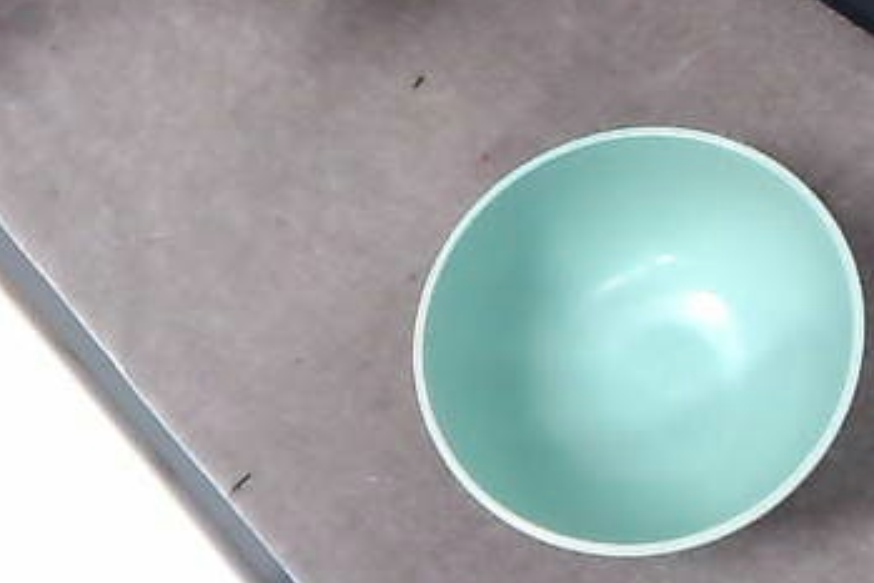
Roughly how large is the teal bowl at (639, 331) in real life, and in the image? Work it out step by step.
Physical size ≈ 12.5 cm
Opposite edges: (416, 341), (862, 341)
Apparent size = 862 - 416 = 446 px
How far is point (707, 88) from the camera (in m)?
0.375
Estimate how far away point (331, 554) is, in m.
0.367
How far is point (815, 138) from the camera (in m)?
0.359
